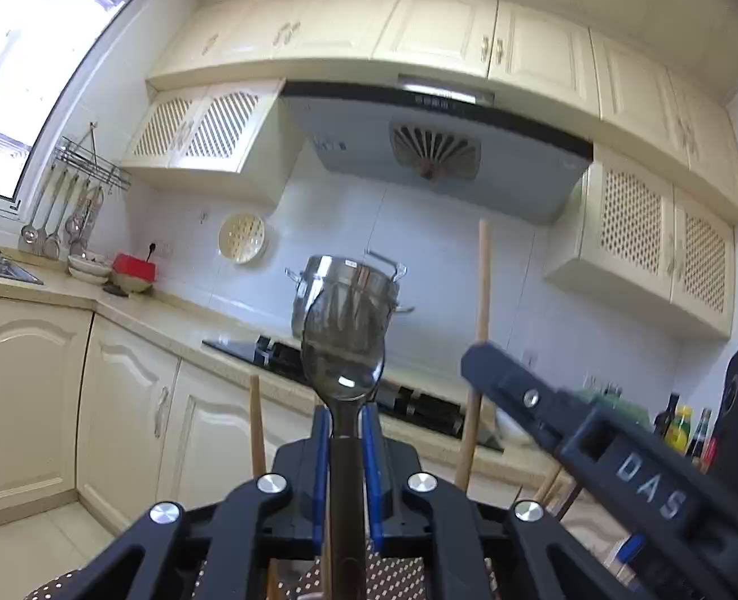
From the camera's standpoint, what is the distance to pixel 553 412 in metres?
0.090

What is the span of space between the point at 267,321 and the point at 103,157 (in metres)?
1.105

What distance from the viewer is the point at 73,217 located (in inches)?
41.88

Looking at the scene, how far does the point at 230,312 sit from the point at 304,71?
1.007m

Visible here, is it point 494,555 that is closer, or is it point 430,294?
point 494,555

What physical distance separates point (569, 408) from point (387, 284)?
0.876m

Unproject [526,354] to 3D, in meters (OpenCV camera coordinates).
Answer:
(0.565, 0.184, 1.135)

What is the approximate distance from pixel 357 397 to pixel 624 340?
1.379 m

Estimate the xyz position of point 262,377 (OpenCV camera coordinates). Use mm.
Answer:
(-226, 163, 696)

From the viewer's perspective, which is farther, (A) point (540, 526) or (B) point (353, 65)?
(B) point (353, 65)

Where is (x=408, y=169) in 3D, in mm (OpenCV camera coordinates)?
(146, -472, 1185)

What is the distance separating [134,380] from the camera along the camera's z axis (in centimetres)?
75.4

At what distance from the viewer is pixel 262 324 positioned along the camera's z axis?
1.328 metres

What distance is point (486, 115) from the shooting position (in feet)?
2.527

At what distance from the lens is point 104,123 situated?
1.064 metres

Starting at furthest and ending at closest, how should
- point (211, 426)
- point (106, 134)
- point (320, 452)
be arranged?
point (106, 134) → point (211, 426) → point (320, 452)

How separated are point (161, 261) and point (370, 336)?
1.675 meters

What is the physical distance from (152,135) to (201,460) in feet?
4.582

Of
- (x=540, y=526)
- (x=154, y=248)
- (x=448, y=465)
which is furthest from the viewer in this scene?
(x=154, y=248)

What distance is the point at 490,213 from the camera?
1.229m

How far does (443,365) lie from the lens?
46.44 inches

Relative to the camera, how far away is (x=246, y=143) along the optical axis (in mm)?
1102

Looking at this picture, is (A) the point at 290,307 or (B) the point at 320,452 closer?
(B) the point at 320,452
